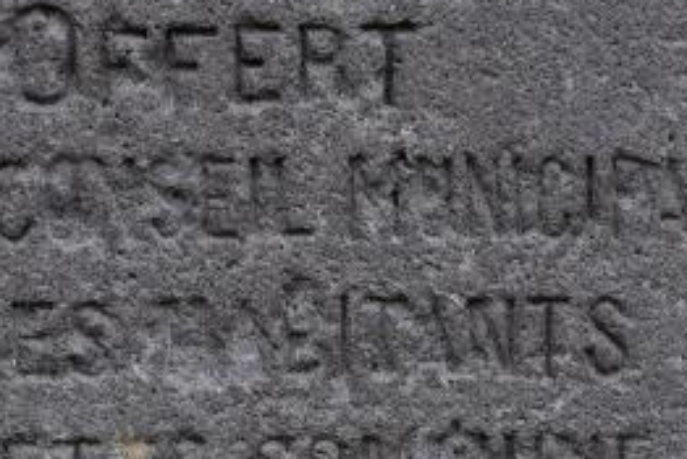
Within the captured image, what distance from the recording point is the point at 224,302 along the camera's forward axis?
7.44 ft

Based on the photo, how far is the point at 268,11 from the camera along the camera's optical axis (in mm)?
2201

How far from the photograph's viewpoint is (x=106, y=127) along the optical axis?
7.28ft

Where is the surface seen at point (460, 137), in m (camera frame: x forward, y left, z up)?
(2.24, -0.13, 0.10)

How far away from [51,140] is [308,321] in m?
0.35

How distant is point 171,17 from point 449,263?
0.41 meters

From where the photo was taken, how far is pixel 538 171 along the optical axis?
2254 mm

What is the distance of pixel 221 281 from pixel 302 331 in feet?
0.35

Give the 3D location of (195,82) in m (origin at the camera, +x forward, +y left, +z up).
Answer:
(2.21, 0.16, 0.16)

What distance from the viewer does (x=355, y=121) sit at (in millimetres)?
2236

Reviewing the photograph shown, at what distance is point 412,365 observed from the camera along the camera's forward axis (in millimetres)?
2300

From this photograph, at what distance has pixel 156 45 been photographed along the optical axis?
2.21m

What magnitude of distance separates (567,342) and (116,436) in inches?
20.2

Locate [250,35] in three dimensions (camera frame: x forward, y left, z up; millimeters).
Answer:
(2209, 100, 209)

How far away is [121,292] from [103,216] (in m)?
0.09

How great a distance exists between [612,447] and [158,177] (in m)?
0.59

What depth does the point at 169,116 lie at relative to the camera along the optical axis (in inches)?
87.5

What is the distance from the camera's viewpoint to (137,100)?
2.22 metres
